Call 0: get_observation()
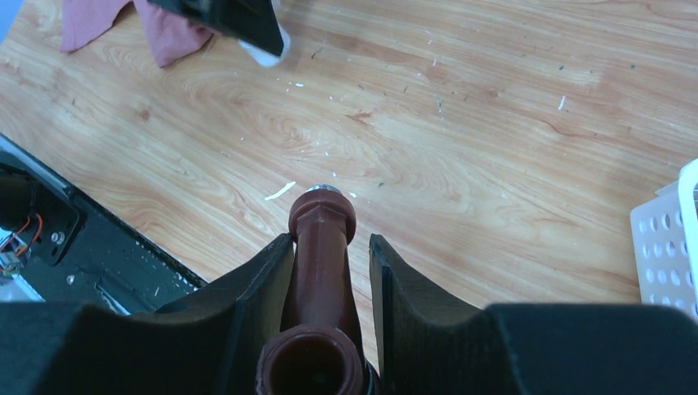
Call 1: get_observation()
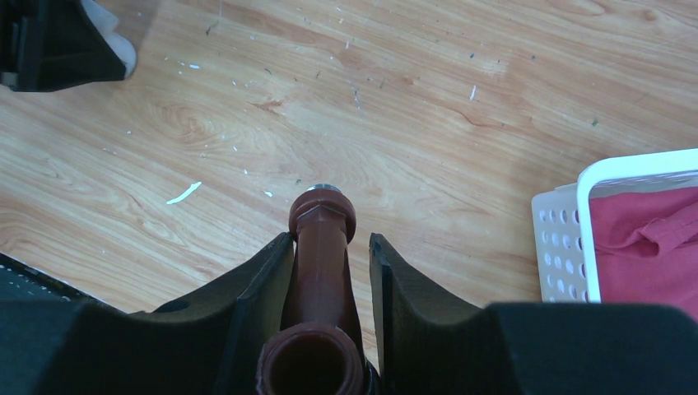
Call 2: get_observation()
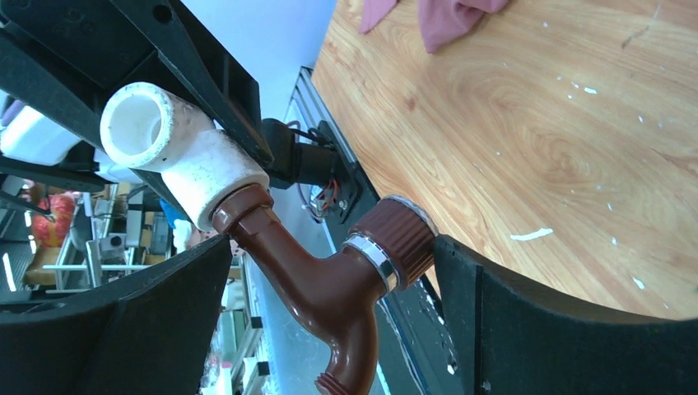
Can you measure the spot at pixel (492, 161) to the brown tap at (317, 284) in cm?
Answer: 21.8 cm.
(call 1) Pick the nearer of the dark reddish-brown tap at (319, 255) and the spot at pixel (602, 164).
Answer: The dark reddish-brown tap at (319, 255).
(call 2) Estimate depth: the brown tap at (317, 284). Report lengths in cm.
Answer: 14.1 cm.
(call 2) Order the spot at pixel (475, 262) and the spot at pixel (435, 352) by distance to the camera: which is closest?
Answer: The spot at pixel (475, 262).
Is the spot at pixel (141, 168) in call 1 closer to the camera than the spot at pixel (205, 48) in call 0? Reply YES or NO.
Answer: YES.
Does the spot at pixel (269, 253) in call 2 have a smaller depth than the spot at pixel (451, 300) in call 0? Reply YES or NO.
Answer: NO.
